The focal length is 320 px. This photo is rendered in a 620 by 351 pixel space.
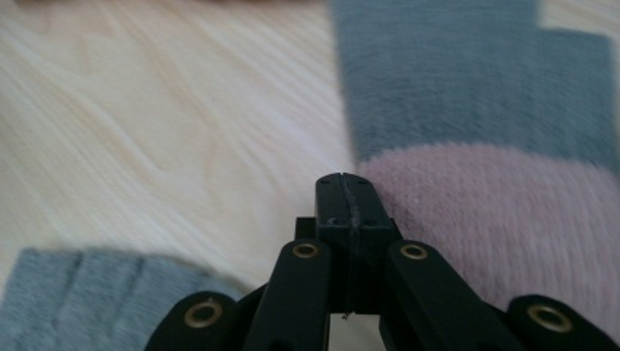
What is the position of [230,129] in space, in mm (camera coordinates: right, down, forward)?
(-34, -20, 138)

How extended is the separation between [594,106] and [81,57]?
23.5cm

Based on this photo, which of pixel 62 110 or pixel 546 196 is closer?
pixel 546 196

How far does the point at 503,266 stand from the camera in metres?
0.109

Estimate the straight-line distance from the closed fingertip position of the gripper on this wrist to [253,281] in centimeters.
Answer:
4.3

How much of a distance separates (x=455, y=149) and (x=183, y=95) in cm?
12.0

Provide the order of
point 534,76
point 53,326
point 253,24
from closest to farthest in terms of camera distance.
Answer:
point 53,326
point 534,76
point 253,24

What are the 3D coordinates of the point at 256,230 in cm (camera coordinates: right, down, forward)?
(-2.0, 2.1, 12.1)

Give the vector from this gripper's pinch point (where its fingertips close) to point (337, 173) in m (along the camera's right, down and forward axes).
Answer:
(0.002, -0.007, 0.012)

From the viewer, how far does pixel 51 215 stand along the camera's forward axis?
13.1cm

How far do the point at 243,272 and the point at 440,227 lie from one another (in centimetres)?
7.4

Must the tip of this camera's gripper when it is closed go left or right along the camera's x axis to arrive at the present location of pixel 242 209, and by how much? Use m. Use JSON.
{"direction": "left", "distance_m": 0.035}

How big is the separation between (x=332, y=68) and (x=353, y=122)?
29 mm

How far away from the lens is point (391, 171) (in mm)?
125

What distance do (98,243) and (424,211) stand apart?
5.02 inches

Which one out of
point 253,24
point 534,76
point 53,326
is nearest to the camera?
point 53,326

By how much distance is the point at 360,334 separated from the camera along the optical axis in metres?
0.097

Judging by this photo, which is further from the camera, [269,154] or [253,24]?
[253,24]

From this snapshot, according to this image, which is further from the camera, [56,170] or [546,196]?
[56,170]

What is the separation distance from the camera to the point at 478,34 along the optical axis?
141 mm

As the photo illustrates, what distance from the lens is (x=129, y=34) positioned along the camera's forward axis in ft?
0.533

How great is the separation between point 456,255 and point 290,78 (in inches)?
3.92

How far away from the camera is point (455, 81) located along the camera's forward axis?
135mm

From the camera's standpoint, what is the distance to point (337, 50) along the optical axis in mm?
147

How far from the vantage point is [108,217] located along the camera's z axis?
0.423 feet

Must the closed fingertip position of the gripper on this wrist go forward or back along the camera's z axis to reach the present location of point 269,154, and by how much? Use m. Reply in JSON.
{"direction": "forward", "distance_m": 0.019}

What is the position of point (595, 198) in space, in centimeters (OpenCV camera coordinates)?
(10.3, 0.8, 11.4)
